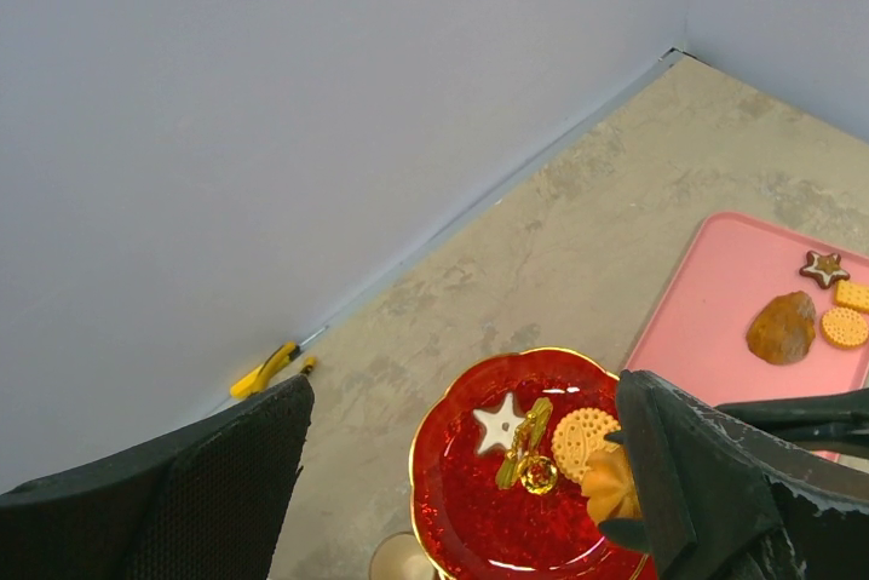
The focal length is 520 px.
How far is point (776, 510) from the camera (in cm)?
7.3
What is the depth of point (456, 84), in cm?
61.7
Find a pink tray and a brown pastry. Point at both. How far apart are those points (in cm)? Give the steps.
Pink tray: pixel (743, 259), depth ≈ 63.4 cm
Brown pastry: pixel (780, 337), depth ≈ 56.1 cm
Offset across the image ≈ 8.9 cm
Depth offset = 63.4 - 56.1 = 7.3 cm
Straight-line distance = sqrt(offset across the image^2 + depth offset^2) = sqrt(8.9^2 + 7.3^2) = 11.5 cm
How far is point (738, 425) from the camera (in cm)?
10.1
